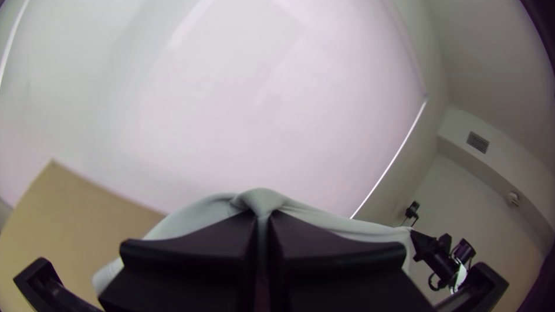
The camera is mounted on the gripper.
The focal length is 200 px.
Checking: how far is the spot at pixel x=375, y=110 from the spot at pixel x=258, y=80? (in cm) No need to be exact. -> 58
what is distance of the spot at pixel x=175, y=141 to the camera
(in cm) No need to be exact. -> 53
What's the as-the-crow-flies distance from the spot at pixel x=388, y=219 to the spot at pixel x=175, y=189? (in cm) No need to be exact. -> 161
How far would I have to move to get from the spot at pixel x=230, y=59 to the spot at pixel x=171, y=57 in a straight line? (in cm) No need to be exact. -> 16
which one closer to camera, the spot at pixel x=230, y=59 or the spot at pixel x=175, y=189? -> spot at pixel x=230, y=59
